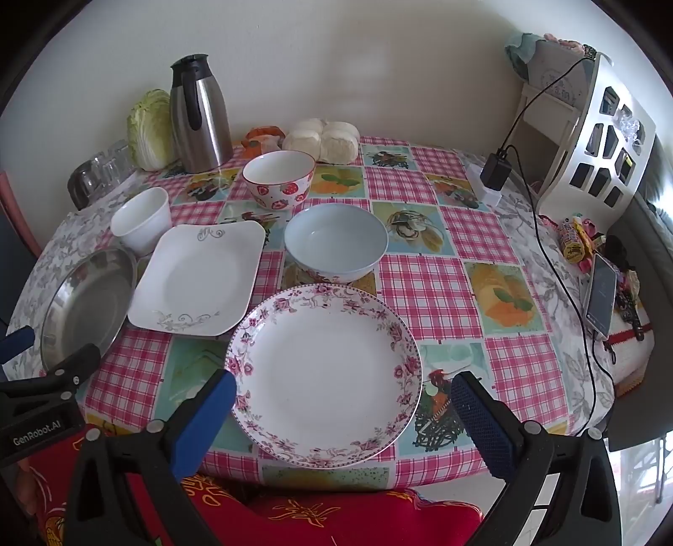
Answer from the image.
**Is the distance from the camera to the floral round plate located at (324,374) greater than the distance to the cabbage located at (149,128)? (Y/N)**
N.

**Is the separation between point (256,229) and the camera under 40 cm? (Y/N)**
Y.

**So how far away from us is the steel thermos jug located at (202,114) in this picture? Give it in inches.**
Close to 14.2 in.

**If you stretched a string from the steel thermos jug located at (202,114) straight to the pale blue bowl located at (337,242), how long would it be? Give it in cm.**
Roughly 40.3 cm.

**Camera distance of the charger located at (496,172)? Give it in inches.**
It's 15.3 in away.

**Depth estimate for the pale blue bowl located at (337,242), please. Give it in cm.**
Looks like 31.0 cm.

